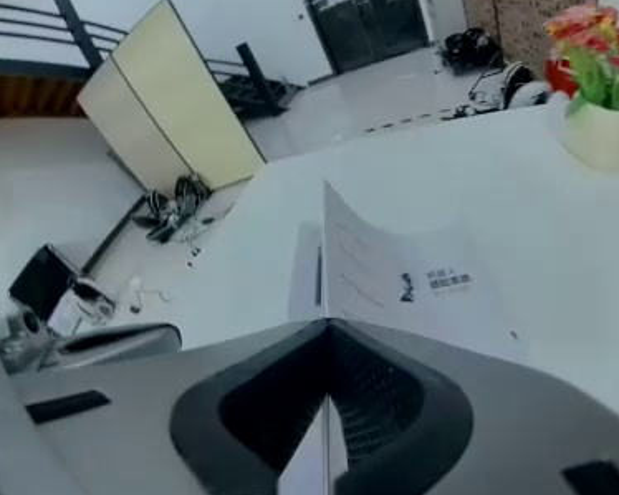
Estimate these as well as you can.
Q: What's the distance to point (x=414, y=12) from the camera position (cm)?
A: 287.4 centimeters
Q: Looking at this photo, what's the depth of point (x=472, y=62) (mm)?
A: 1965 millimeters
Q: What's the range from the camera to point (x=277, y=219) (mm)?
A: 429 millimeters
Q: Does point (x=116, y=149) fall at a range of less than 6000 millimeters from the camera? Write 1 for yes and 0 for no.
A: 1
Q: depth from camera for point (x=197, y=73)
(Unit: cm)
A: 169.4 centimeters
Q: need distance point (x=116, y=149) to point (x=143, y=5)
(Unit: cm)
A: 372.9 centimeters
